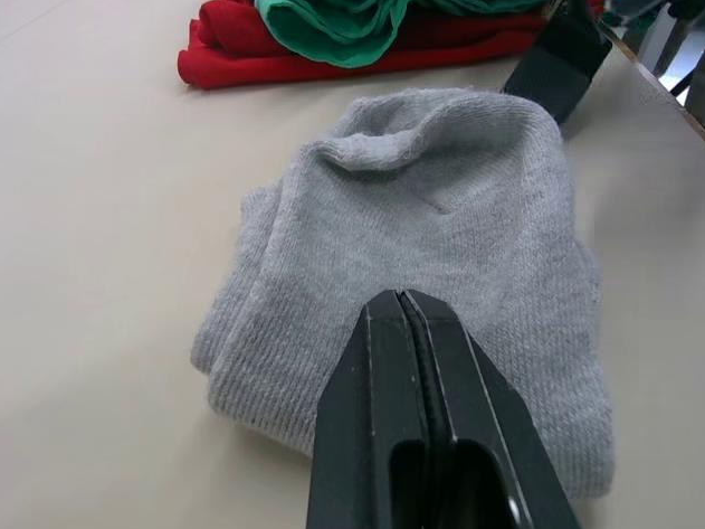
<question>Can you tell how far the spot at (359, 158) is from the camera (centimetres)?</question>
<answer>12.8 cm from the camera.</answer>
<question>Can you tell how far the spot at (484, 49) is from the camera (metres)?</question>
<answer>0.237 m or so.</answer>
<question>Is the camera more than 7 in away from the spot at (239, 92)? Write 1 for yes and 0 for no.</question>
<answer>1</answer>
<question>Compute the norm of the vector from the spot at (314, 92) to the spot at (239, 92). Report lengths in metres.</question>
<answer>0.043 m or so.</answer>
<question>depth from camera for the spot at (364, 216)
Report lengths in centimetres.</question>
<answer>Approximately 12.5 cm.</answer>
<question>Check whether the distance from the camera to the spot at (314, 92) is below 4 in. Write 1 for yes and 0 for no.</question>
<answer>0</answer>
